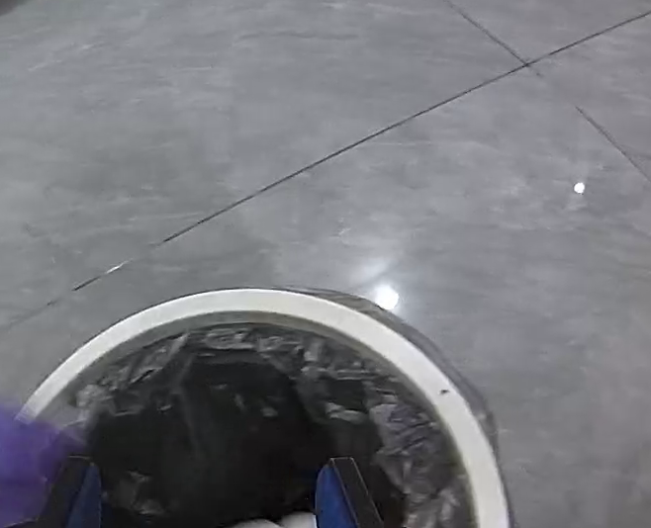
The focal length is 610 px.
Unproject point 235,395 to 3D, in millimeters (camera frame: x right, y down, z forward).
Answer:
(-44, 65, 296)

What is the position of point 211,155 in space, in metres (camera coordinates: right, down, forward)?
(-0.134, -0.131, 0.718)

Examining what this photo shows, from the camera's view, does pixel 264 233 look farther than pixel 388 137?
No

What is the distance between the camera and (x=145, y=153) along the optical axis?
74.0cm

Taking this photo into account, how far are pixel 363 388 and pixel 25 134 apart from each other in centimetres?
75.5

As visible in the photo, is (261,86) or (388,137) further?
(261,86)

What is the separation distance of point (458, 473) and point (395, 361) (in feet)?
0.18

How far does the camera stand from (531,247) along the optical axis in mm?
588

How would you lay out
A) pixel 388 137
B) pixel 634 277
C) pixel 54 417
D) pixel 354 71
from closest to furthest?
pixel 54 417 < pixel 634 277 < pixel 388 137 < pixel 354 71

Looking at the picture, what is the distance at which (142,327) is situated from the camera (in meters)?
0.29

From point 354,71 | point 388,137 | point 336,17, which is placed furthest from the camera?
point 336,17

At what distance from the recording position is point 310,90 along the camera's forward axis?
75.7 centimetres

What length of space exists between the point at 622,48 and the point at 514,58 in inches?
6.63

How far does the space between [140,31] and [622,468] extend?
89.1 centimetres

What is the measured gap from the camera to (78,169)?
74.7cm

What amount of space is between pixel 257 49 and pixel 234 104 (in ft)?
0.38

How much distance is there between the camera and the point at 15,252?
686mm

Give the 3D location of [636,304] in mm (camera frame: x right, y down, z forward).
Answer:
(305, 32, 538)

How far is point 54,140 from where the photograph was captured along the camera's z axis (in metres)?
0.79

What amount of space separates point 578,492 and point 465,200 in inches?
12.29

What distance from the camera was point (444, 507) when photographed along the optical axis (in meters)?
0.23

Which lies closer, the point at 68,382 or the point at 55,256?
the point at 68,382

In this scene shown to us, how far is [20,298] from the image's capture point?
645 millimetres
